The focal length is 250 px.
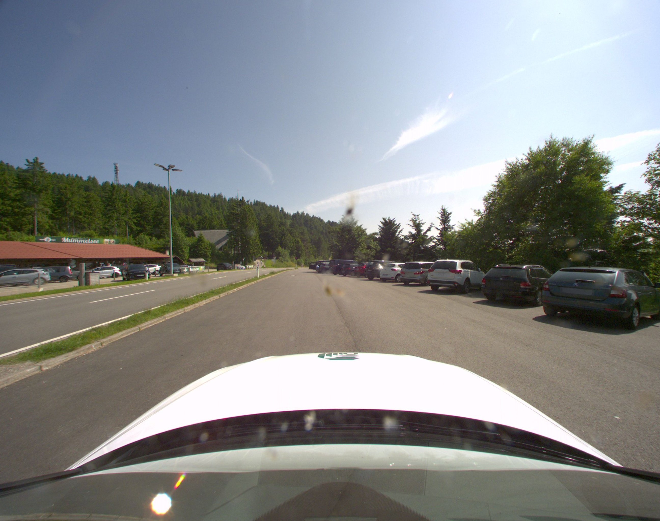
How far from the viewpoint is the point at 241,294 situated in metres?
11.2

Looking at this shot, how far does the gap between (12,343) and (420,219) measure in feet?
110

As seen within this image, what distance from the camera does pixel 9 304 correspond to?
9801 mm

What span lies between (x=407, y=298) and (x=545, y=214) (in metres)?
9.26

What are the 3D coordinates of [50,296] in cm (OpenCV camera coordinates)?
(-1366, 178, 1186)

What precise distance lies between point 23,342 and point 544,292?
11.9 m

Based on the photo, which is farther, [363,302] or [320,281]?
[320,281]

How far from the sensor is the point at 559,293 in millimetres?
6613

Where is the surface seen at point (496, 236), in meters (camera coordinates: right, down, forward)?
(11.92, -1.66, 18.18)

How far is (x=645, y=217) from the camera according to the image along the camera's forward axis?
492 inches

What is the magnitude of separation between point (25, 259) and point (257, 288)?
49129 millimetres

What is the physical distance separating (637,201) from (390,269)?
1314 centimetres

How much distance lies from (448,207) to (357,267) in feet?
49.6

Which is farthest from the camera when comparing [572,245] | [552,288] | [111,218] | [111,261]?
[111,218]

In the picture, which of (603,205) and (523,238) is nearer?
(603,205)

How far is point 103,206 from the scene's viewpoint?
7625cm

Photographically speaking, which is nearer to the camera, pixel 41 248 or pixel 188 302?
pixel 188 302

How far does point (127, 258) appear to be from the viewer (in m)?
49.1

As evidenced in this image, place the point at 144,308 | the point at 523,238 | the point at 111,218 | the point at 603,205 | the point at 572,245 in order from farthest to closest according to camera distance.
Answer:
the point at 111,218 > the point at 523,238 > the point at 572,245 > the point at 603,205 > the point at 144,308

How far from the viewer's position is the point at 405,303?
8.84 metres

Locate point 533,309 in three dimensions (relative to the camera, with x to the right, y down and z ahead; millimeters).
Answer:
(6471, 1616, 8033)

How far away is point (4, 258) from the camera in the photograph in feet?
118

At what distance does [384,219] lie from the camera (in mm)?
33715
